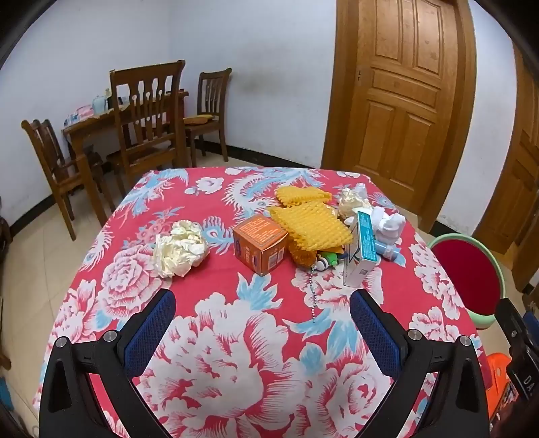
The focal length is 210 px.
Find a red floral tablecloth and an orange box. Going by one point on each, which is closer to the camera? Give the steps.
Red floral tablecloth: at (270, 354), depth ~ 16.6 cm
Orange box: at (259, 243), depth ~ 21.5 cm
Depths: 16.6 < 21.5
Closer: red floral tablecloth
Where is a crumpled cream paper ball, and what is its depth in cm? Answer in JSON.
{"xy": [180, 248], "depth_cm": 21.5}
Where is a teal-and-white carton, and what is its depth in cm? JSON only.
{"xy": [362, 254], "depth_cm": 20.0}
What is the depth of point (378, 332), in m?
0.073
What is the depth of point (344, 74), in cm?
103.0
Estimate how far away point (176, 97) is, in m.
0.900
